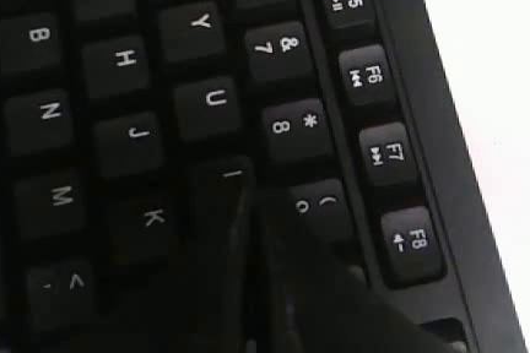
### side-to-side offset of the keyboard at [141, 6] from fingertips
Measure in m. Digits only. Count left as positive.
0.026

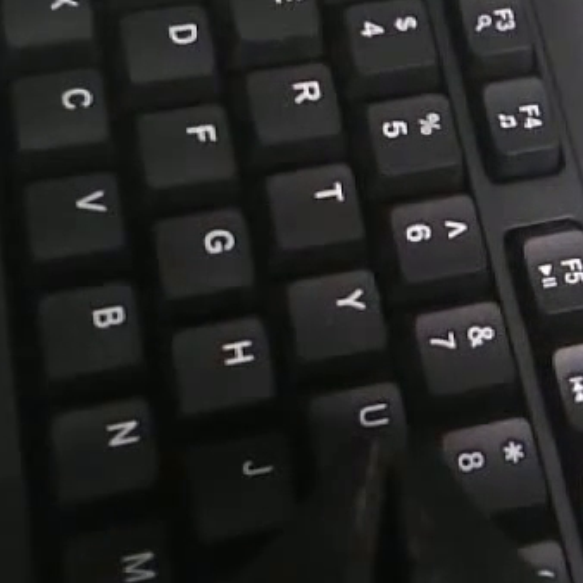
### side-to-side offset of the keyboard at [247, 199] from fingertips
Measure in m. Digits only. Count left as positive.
0.023

